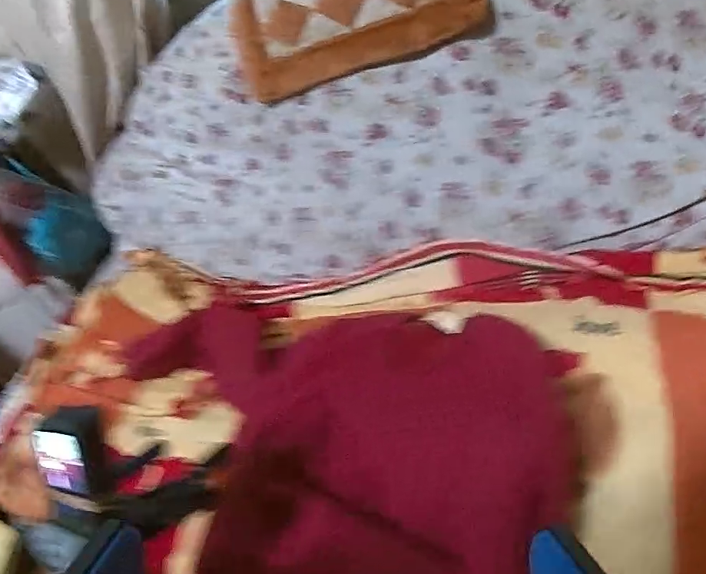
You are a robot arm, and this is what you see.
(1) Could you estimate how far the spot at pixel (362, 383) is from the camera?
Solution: 51.8 cm
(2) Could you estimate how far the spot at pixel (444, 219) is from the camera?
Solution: 63.8 cm
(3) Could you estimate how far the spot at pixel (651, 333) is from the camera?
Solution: 42.1 cm
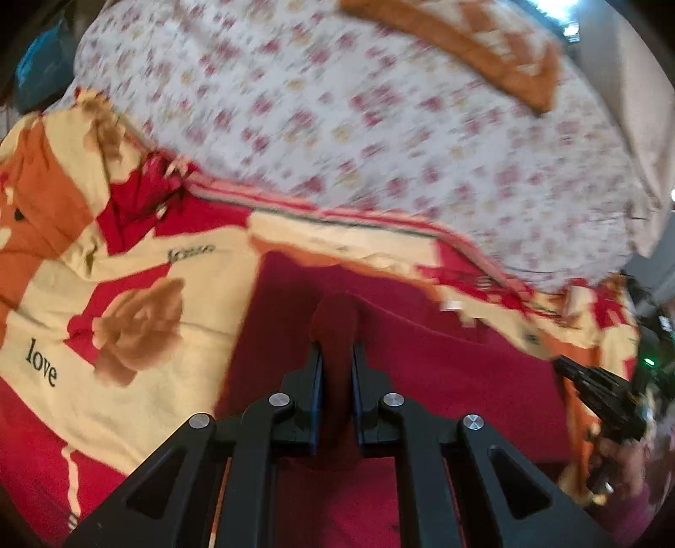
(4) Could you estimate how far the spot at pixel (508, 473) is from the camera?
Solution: 4.4 cm
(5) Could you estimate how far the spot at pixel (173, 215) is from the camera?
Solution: 27.3 cm
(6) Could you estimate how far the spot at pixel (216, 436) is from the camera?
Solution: 6.2 cm
